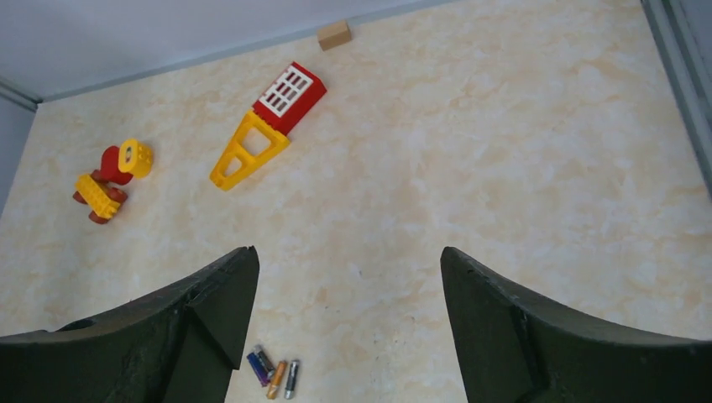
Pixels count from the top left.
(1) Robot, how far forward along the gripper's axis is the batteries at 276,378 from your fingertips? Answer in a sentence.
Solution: Moving straight along its axis, the tool tip reaches the level of the batteries at 276,378 after 4.0 cm.
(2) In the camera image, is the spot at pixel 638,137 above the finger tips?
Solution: Yes.
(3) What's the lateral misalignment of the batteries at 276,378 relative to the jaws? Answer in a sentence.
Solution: The left-right offset of the batteries at 276,378 with respect to the end effector is 9.2 cm left.
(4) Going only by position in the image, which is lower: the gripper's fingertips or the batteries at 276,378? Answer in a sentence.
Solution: The batteries at 276,378 is lower in the image.
